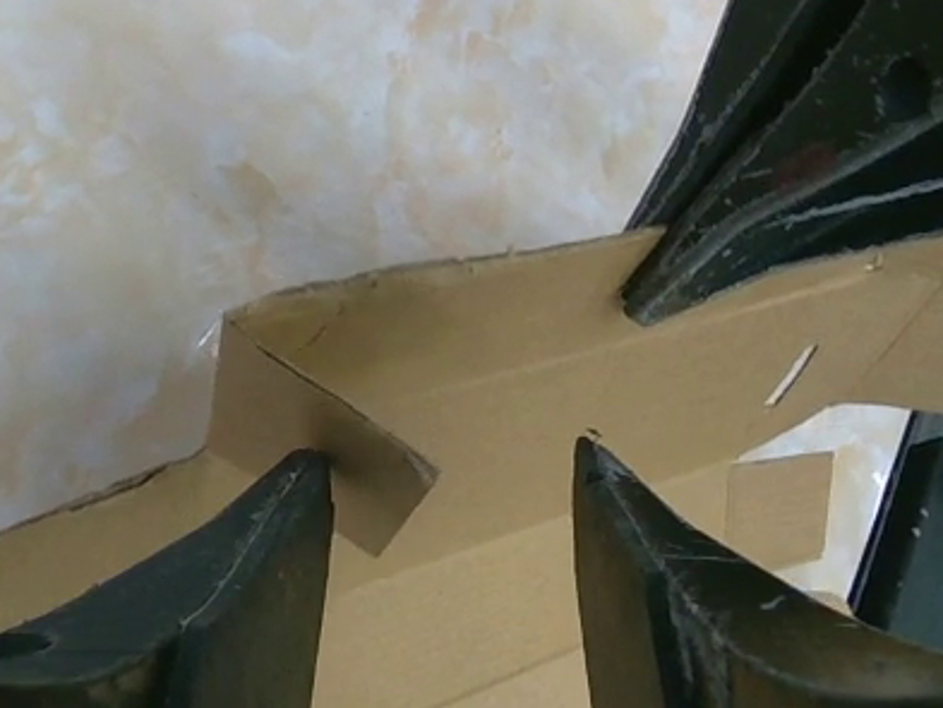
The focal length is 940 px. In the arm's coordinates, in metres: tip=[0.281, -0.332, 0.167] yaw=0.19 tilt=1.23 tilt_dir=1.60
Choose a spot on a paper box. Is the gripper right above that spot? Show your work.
Paper box: at (447, 382)
Spot straight below the gripper: (258, 561)
Gap right in the picture ≈ 0.009 m
Gap up in the picture ≈ 0.022 m
Picture right, in the arm's axes = (cos(yaw), sin(yaw)) = (cos(0.19), sin(0.19)) = (0.982, 0.189)
Picture up, in the arm's axes = (-sin(yaw), cos(yaw)) = (-0.189, 0.982)
Move = gap right * picture right + gap up * picture up = 0.009 * (0.982, 0.189) + 0.022 * (-0.189, 0.982) = (0.005, 0.023) m
Goal = tip + move = (0.281, -0.332) + (0.005, 0.023) = (0.286, -0.309) m
Distance to move = sqrt(0.005^2 + 0.023^2) = 0.024 m
Lined up (within 0.02 m)? 0.024 >= 0.02, so no
